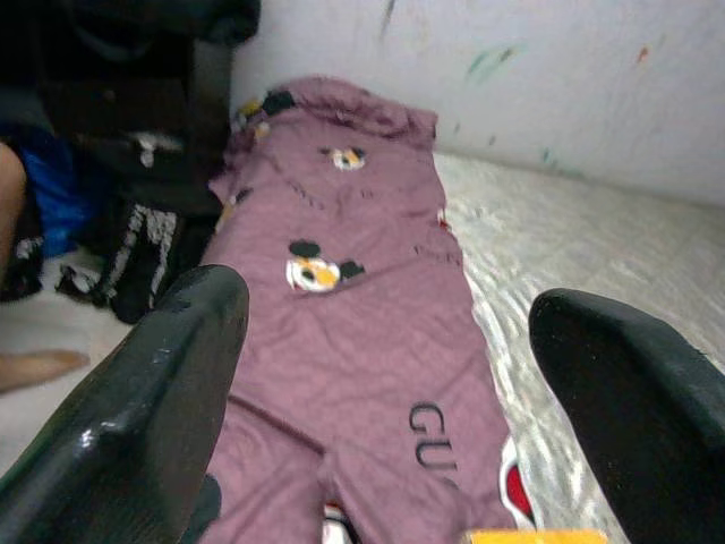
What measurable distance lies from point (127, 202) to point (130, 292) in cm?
21.7

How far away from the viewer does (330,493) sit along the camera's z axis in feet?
1.28

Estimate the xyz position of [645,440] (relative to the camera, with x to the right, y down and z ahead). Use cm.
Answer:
(4.1, 2.5, 6.7)

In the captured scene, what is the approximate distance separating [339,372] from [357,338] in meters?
0.07

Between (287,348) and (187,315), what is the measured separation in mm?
531

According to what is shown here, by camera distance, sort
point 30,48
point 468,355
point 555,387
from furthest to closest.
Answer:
1. point 30,48
2. point 468,355
3. point 555,387

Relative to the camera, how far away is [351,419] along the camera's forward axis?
1.691 feet

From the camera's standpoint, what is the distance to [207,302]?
0.08 metres

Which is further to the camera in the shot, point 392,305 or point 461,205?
point 461,205

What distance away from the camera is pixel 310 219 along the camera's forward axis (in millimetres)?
877

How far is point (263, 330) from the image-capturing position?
61.0 cm

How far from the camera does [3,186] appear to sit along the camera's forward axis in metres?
0.73

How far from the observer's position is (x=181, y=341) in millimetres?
68

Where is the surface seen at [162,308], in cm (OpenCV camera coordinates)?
(-3.4, 0.6, 7.6)

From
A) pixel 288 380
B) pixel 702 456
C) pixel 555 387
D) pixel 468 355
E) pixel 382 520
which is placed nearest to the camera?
pixel 702 456

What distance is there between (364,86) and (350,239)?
0.68 metres

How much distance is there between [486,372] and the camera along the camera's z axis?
621 mm

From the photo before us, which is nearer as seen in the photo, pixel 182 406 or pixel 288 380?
pixel 182 406

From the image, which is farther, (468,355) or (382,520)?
(468,355)

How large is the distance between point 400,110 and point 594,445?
4.294ft

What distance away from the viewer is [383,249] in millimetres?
838

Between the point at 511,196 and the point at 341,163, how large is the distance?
48.6cm

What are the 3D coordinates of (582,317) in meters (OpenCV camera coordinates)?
(0.040, 0.009, 0.084)
